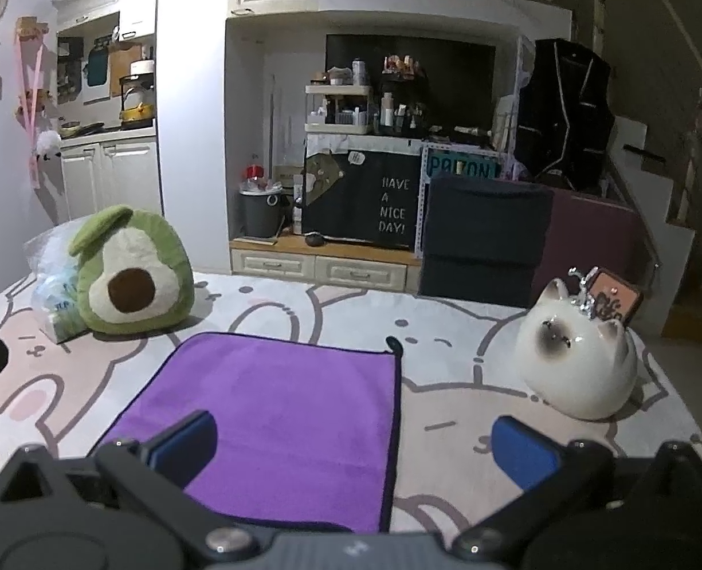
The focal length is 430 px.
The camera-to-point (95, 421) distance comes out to 0.39 m.
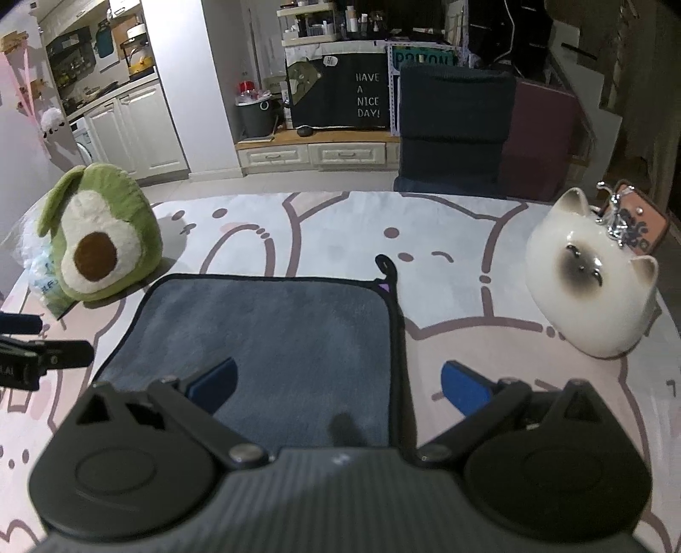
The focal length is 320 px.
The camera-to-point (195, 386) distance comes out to 0.09 m.
